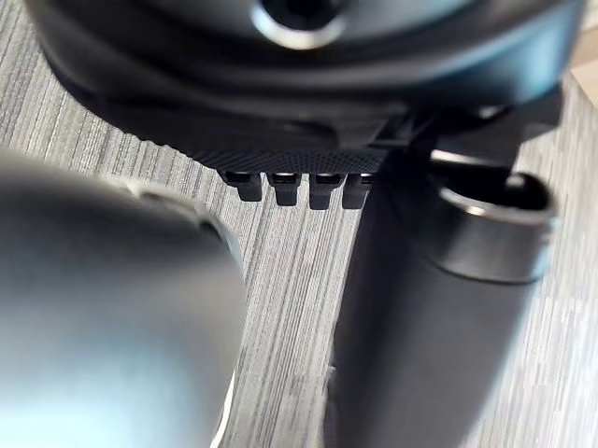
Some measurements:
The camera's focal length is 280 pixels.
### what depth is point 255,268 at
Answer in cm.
I'd say 63.9 cm.

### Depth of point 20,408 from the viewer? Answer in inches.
Point 20,408 sits about 2.6 in away.

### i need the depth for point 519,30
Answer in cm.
3.5 cm.

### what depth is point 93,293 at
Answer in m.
I'd estimate 0.089 m.

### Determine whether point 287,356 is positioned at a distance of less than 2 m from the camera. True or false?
true

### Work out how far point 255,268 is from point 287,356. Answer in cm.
23.9 cm

